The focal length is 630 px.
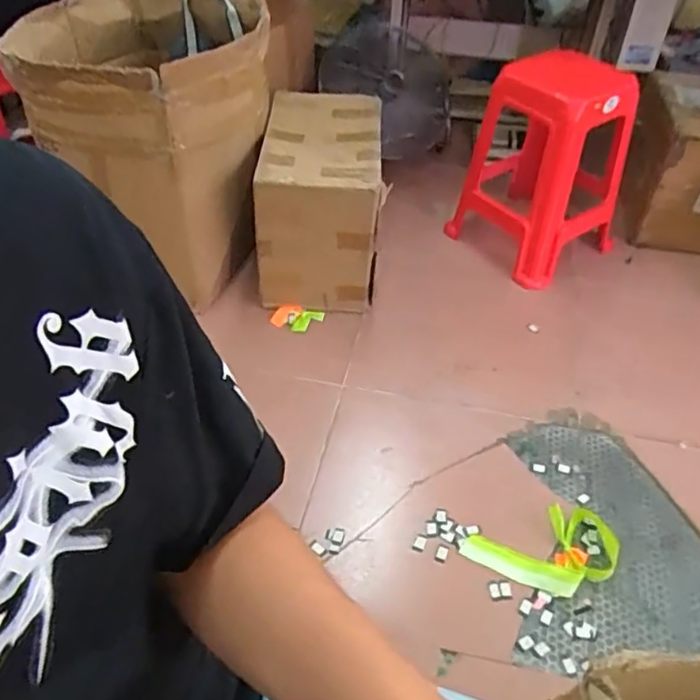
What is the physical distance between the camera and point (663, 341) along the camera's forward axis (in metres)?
1.662

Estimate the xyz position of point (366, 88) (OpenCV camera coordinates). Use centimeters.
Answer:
(5.3, -85.0, 203.5)

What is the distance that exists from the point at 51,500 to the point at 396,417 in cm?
125.9

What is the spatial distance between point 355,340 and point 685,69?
65.93 inches

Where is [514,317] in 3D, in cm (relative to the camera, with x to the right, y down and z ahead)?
(45.7, -9.1, 174.1)

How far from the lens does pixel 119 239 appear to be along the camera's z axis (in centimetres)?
27.0

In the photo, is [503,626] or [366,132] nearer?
[503,626]

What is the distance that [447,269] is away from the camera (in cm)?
187.7

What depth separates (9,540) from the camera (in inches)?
9.41

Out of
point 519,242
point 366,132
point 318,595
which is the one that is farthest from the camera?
point 519,242

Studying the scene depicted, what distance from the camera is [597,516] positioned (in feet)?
4.297

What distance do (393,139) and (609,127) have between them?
80.5 cm

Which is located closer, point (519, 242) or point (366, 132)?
point (366, 132)

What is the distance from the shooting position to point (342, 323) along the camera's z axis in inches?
67.56

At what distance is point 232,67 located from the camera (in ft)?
4.707

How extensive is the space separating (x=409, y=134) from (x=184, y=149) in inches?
42.75

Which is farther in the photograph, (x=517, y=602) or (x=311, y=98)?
(x=311, y=98)

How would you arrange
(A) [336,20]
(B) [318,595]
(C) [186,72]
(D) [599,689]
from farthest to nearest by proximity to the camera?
(A) [336,20] → (C) [186,72] → (D) [599,689] → (B) [318,595]

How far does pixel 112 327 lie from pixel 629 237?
1.949 meters

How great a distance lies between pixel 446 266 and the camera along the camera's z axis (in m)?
1.892

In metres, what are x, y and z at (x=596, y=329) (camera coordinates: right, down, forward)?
(0.667, -0.057, 1.694)

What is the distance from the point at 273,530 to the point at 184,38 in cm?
162.3

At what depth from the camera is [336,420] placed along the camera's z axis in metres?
1.498
